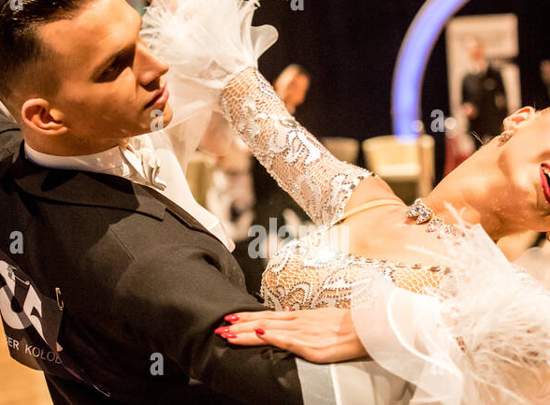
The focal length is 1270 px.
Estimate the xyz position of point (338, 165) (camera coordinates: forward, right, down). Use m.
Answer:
(1.83, 0.09, -0.05)

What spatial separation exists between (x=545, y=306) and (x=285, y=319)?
10.2 inches

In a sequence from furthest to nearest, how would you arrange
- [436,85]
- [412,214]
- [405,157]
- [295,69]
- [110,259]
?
[436,85] → [405,157] → [295,69] → [412,214] → [110,259]

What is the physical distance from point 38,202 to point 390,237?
1.50 feet

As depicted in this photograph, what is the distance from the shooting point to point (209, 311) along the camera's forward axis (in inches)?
49.7

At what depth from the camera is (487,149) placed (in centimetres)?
172

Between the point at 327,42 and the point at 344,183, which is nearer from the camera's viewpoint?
the point at 344,183

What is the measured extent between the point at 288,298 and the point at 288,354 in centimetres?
34

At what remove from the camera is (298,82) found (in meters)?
7.16

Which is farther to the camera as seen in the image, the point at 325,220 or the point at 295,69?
the point at 295,69

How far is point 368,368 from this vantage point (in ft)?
4.13

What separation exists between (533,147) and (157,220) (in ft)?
1.77

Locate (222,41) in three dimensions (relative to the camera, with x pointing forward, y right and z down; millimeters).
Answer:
(1897, -78, -236)

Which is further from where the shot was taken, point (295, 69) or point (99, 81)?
point (295, 69)

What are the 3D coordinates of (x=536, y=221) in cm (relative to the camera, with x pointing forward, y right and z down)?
(168, 35, 2)

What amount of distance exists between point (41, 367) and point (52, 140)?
0.95ft

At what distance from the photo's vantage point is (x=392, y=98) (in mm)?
13951

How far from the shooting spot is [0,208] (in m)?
1.45

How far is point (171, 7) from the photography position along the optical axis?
191 cm

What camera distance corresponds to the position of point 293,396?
1.24 m

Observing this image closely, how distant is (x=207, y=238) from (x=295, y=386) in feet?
0.84

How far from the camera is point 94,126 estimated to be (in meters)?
1.42

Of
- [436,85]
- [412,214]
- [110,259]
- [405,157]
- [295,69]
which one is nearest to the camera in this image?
[110,259]
